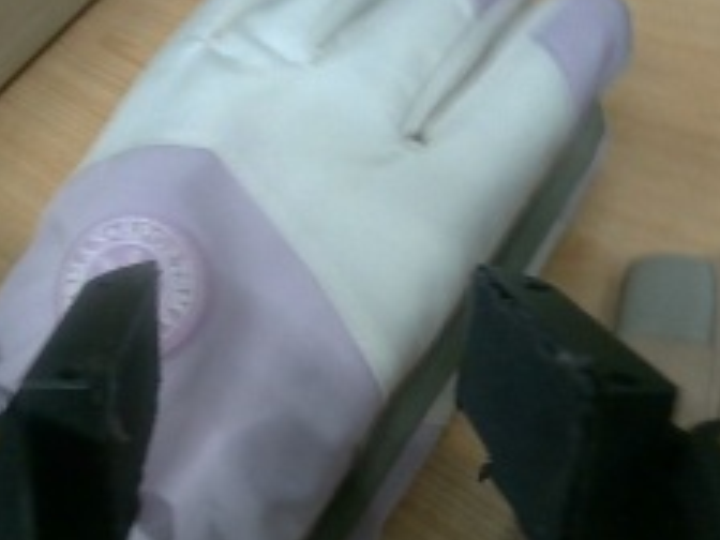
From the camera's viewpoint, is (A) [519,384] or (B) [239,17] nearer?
(A) [519,384]

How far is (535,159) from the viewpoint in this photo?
14.0 centimetres

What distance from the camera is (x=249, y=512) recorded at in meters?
0.112

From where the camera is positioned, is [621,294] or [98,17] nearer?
[621,294]

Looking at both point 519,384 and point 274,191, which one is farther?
point 274,191

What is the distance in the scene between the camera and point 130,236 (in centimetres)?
12.9

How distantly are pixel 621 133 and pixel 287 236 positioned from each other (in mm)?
128

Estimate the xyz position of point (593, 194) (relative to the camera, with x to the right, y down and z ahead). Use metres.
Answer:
(0.064, -0.021, 0.210)

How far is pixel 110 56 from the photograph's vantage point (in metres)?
0.283

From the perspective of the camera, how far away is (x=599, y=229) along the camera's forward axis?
203 mm

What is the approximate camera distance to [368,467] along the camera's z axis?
151 millimetres

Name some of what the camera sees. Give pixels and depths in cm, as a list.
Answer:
- round badge [184,265]: 12.7 cm

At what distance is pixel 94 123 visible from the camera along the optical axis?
263mm

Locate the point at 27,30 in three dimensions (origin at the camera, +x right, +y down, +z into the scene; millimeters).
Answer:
(-140, -102, 279)

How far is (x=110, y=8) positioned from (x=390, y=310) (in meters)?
0.244

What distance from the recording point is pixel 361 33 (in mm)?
152

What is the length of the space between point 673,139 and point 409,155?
0.111 meters
